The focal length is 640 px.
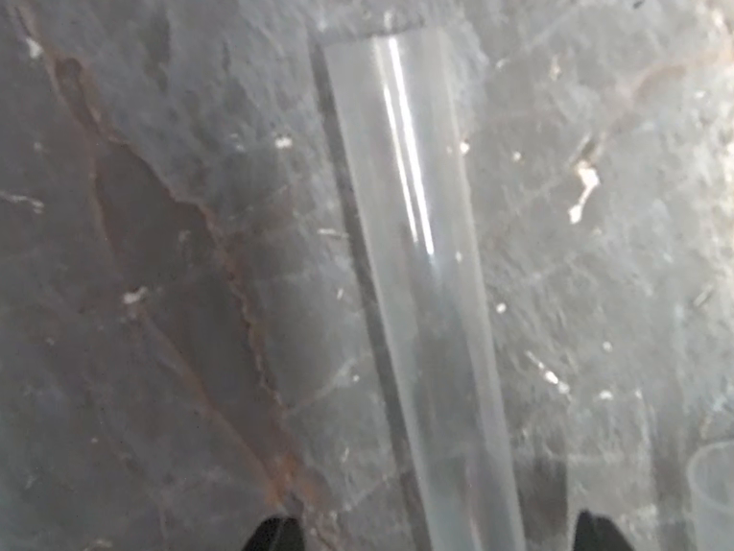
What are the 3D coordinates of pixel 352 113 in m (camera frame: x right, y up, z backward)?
(-0.002, 0.021, -0.089)

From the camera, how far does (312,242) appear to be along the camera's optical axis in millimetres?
97

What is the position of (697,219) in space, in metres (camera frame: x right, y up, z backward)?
(0.047, 0.008, -0.087)

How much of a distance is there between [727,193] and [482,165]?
0.113ft

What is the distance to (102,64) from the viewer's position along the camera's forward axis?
92mm

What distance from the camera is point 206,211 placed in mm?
98

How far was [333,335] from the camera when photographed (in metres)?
0.102

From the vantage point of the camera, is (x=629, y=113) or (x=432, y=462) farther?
(x=432, y=462)

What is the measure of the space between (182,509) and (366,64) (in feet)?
0.253

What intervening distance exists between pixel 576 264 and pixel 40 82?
81mm

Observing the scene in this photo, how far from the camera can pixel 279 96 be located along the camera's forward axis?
90 mm

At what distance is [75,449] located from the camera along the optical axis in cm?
11.7

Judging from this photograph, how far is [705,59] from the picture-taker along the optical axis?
0.258 feet

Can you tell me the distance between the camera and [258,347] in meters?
0.105

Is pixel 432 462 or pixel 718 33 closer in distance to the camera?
pixel 718 33

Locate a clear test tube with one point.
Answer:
(408,195)

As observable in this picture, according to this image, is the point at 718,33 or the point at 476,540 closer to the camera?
the point at 718,33
